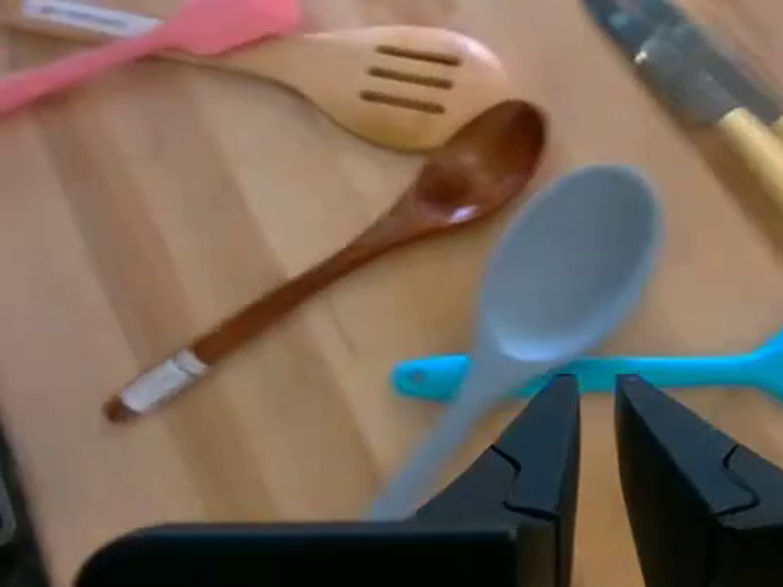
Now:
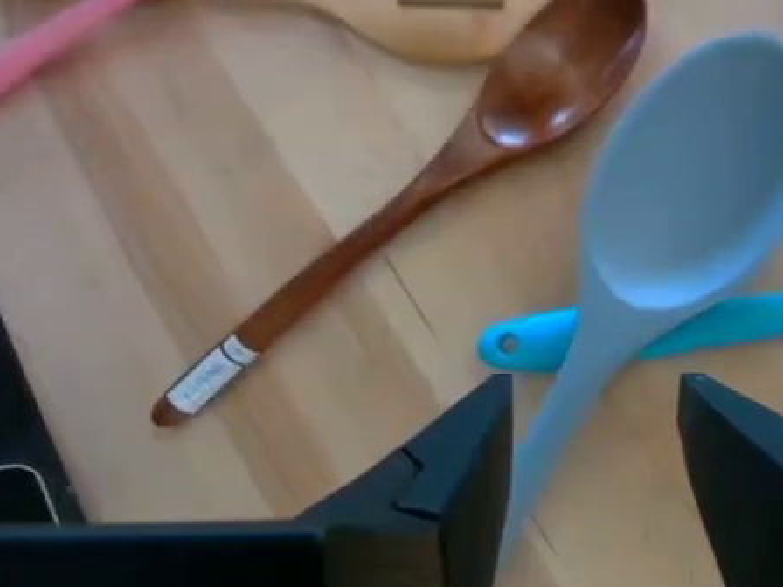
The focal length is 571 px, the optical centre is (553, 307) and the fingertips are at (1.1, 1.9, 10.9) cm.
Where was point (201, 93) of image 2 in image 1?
[184, 142]
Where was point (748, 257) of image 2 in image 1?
[599, 327]
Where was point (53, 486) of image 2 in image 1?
[0, 469]
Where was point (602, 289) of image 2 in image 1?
[492, 341]
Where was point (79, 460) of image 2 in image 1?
[27, 447]
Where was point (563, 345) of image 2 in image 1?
[454, 382]
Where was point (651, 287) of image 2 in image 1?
[529, 343]
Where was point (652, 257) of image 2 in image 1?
[532, 319]
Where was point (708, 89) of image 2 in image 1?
[584, 201]
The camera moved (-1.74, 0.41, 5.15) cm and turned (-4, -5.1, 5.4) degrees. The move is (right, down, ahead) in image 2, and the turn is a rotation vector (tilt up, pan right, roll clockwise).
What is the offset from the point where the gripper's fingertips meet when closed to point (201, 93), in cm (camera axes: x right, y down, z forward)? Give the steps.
Same point in image 1: (184, 142)
Lens distortion: small
Corrected for the turn = (184, 142) rotated by (4, 5.1, -5.4) degrees = (231, 140)
Disparity in y = 140 - 93 = 47 px
Pixels from centre = 140 - 307 = -167 px
Depth = (focal length * move down - pixels from centre * move ahead) / disparity = (571 * 0.41 - (-167) * 5.15) / 47 = (234.11 - (-860.05)) / 47 = 1094.16 / 47 = 23.3 cm
Right of the camera ~ -14.6 cm
Down from the camera ~ -8.8 cm
From the fingertips = (right, down, depth) - fingertips = (-14.6, -8.8, 23.3) - (1.1, 1.9, 10.9) = (-15.7, -10.7, 12.4) cm
Is that point where the fingertips would close? no
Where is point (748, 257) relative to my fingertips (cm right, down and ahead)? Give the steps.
Same point in image 1: (599, 327)
Lens distortion: small
Corrected for the turn = (599, 327) rotated by (4, 5.1, -5.4) degrees = (650, 280)
Disparity in x = 650 - 748 = -98 px
Pixels from centre = 650 - 553 = 97 px
Depth = (focal length * move right - pixels from centre * move ahead) / disparity = (571 * (-1.74) - 97 * 5.15) / (-98) = (-993.54 - 499.55) / (-98) = -1493.09 / (-98) = 15.2 cm
Right of the camera = (x - centre x) * depth / focal length = (748 - 553) * 15.2 / 571 = 5.2 cm
Down from the camera = (y - centre y) * depth / focal length = (257 - 307) * 15.2 / 571 = -1.3 cm
From the fingertips = (right, down, depth) - fingertips = (5.2, -1.3, 15.2) - (1.1, 1.9, 10.9) = (4.1, -3.2, 4.3) cm
Is that point where the fingertips would close? no
